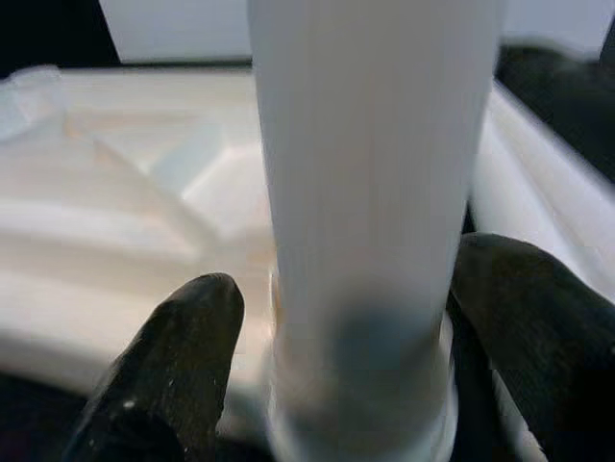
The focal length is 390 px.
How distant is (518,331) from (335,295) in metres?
0.033

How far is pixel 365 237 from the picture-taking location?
66 millimetres

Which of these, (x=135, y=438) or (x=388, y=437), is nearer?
(x=135, y=438)

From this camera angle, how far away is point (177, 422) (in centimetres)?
6.3

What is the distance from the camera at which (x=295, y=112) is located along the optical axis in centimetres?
5.8

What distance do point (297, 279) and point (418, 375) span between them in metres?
0.037

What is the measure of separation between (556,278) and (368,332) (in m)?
0.036

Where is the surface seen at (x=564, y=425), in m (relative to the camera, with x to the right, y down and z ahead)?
(0.041, 0.032, 0.062)

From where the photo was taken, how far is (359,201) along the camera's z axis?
0.205 ft

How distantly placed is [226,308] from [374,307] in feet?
0.110

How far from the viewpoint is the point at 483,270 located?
0.079 meters

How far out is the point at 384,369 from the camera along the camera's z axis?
3.25 inches

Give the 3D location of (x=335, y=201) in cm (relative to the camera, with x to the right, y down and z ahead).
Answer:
(0.5, -0.4, 6.3)

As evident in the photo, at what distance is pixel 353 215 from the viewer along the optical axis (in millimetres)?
64

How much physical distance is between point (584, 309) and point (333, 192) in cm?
4.5

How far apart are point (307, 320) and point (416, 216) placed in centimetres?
3.3

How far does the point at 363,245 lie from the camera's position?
0.067 metres

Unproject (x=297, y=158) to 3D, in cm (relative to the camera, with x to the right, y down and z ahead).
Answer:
(-0.2, -1.1, 6.2)

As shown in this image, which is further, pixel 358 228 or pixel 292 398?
pixel 292 398

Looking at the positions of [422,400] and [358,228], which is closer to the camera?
[358,228]

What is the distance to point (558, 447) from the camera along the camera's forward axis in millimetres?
64
